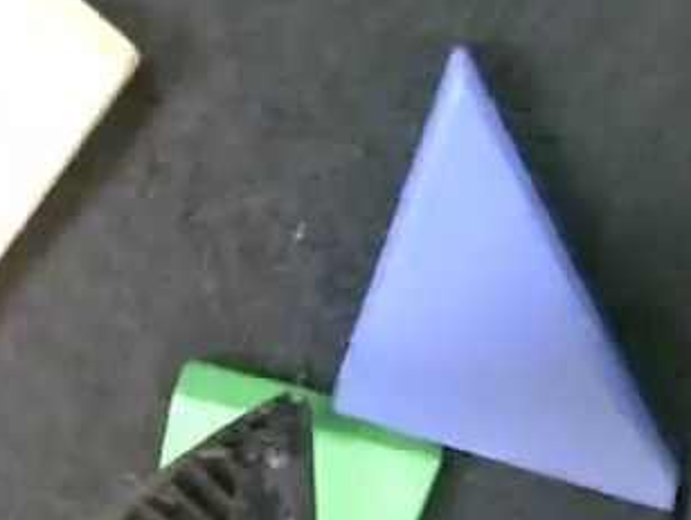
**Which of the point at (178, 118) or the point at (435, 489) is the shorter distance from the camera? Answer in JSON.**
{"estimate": "point at (178, 118)"}

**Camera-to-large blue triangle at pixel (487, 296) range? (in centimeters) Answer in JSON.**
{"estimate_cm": 11.9}

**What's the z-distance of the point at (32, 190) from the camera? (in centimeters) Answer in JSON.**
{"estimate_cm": 12.4}

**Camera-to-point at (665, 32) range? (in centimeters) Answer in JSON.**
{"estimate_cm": 11.1}

